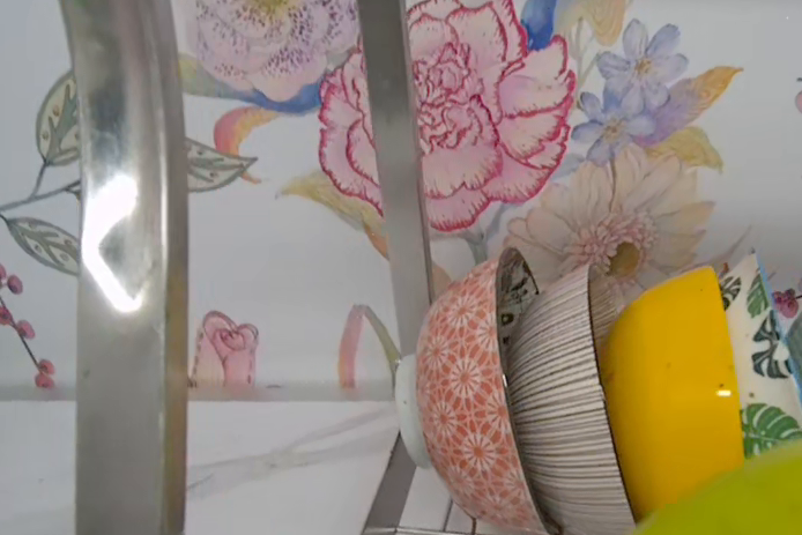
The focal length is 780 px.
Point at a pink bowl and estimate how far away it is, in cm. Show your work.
Position in the image: (458, 351)
Endpoints: (472, 271), (483, 521)
Span in the image = sqrt((483 - 472)^2 + (521 - 271)^2) = 250 px
Real span ≈ 9.2 cm
Depth = focal length * real span / span in the image = 780 * 9.2 / 250 = 28.7 cm
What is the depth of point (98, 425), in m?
0.15
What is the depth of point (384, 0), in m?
0.32
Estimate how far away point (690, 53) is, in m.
0.44
